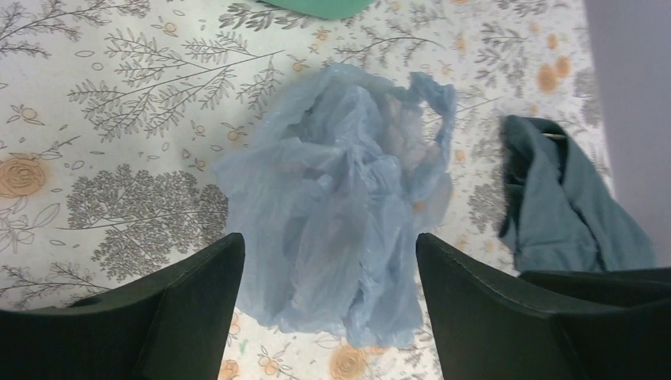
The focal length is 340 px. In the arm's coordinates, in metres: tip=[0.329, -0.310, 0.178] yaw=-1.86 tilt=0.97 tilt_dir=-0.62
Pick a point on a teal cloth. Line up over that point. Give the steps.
Teal cloth: at (562, 206)
Going straight down, the gripper lands at: (290, 227)
Offset right in the image: about 0.366 m
Offset up in the image: about 0.012 m
Image right, in the arm's axes = (cos(yaw), sin(yaw)) = (cos(-1.86), sin(-1.86)) = (-0.285, -0.958)
Image up, in the arm's axes = (-sin(yaw), cos(yaw)) = (0.958, -0.285)
Move = offset right * image right + offset up * image up = 0.366 * (-0.285, -0.958) + 0.012 * (0.958, -0.285) = (-0.093, -0.354) m
Goal = tip + move = (0.329, -0.310) + (-0.093, -0.354) = (0.236, -0.664) m
Distance to move = sqrt((-0.093)^2 + (-0.354)^2) = 0.366 m
Lined up before the move (within 0.02 m)? 0.366 >= 0.02, so no
